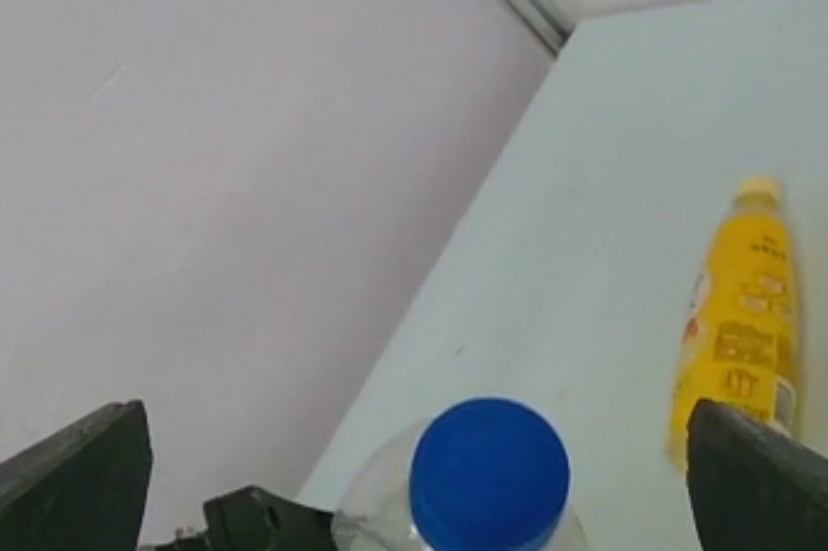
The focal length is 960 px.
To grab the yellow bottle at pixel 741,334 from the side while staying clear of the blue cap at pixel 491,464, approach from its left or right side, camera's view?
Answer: Right.
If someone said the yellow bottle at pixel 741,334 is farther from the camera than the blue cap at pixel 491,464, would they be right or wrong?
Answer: Right.
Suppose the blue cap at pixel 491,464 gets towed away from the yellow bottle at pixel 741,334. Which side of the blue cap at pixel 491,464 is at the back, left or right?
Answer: Right.
